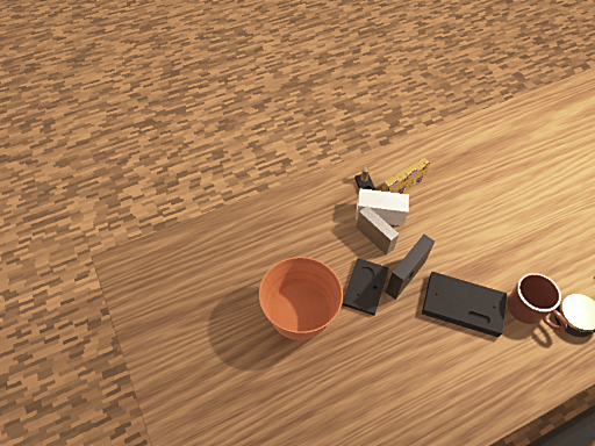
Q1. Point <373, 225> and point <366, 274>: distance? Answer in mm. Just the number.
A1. 106

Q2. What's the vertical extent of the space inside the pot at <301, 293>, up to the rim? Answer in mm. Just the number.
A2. 79

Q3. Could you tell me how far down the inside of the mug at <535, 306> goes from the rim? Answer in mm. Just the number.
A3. 62

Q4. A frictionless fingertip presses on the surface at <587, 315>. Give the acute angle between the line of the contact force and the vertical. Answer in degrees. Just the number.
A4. 0

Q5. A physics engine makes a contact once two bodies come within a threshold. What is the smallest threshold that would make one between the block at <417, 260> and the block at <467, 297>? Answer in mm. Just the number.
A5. 25

